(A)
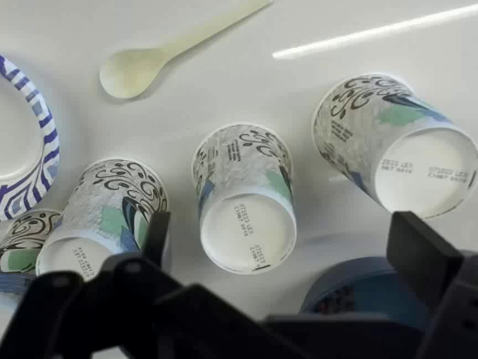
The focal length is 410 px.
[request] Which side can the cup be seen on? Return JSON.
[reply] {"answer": "right"}
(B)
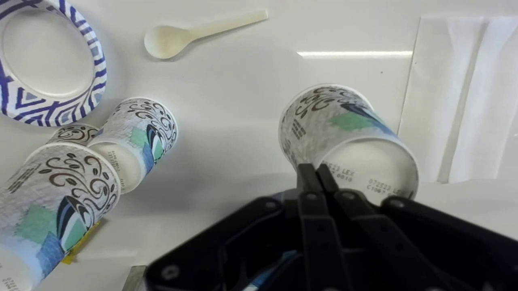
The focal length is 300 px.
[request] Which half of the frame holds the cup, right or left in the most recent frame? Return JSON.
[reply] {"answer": "left"}
